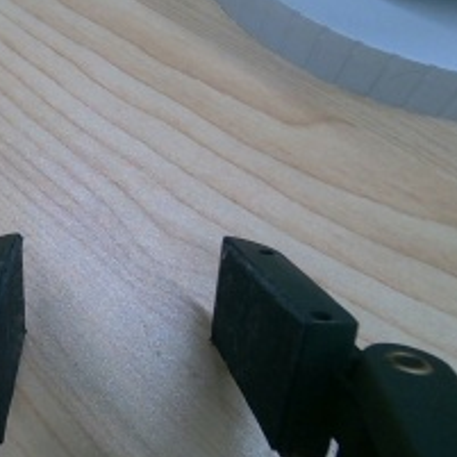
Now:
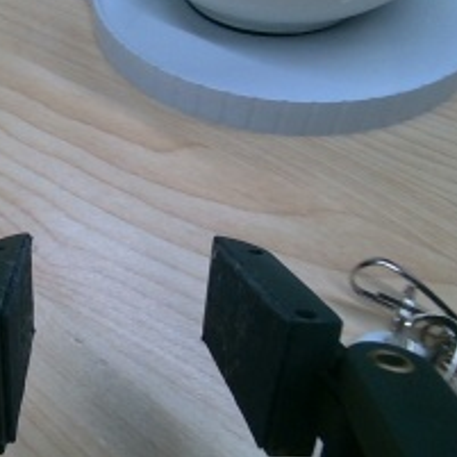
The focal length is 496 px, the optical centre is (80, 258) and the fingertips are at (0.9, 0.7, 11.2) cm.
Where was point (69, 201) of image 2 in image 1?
[173, 175]
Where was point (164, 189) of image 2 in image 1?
[301, 175]
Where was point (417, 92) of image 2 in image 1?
out of view
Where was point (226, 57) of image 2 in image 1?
[390, 12]
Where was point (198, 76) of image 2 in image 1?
[355, 30]
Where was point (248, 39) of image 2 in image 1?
out of view
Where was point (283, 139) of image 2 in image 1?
[449, 126]
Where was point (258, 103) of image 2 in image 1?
[433, 73]
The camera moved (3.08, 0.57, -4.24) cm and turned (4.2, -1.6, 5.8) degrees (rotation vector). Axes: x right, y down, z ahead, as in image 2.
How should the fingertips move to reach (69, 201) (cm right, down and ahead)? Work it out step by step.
Same point in image 1: (173, 175)
Lens distortion: small
Corrected for the turn = (173, 175) rotated by (-4.2, 1.6, -5.8) degrees = (179, 202)
Shift in x = 179 − 69 = 110 px
Pixels from centre = 179 − 80 = 99 px
Depth = (focal length × move right − pixels from centre × move ahead) ÷ shift = (496 × 3.08 − 99 × (-4.24)) ÷ 110 = (1527.68 − (-419.76)) ÷ 110 = 1947.44 ÷ 110 = 17.7 cm
Right of the camera = (x − centre x) × depth ÷ focal length = (69 − 80) × 17.7 ÷ 496 = -0.4 cm
Down from the camera = (y − centre y) × depth ÷ focal length = (201 − 258) × 17.7 ÷ 496 = -2.0 cm
Offset = (right, down, depth) − fingertips = (-0.4, -2.0, 17.7) − (0.9, 0.7, 11.2) = (-1.3, -2.7, 6.5) cm
Would the fingertips close on that exact spot? no
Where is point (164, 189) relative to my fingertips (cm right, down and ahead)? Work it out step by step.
Same point in image 1: (301, 175)
Lens distortion: small
Corrected for the turn = (301, 175) rotated by (-4.2, 1.6, -5.8) degrees = (307, 189)
Shift in x = 307 − 164 = 143 px
Pixels from centre = 307 − 80 = 227 px
Depth = (focal length × move right − pixels from centre × move ahead) ÷ shift = (496 × 3.08 − 227 × (-4.24)) ÷ 143 = (1527.68 − (-962.48)) ÷ 143 = 2490.16 ÷ 143 = 17.4 cm
Right of the camera = (x − centre x) × depth ÷ focal length = (164 − 80) × 17.4 ÷ 496 = 2.9 cm
Down from the camera = (y − centre y) × depth ÷ focal length = (189 − 258) × 17.4 ÷ 496 = -2.4 cm
Offset = (right, down, depth) − fingertips = (2.9, -2.4, 17.4) − (0.9, 0.7, 11.2) = (2.0, -3.1, 6.2) cm
Would the fingertips close on that exact spot? no
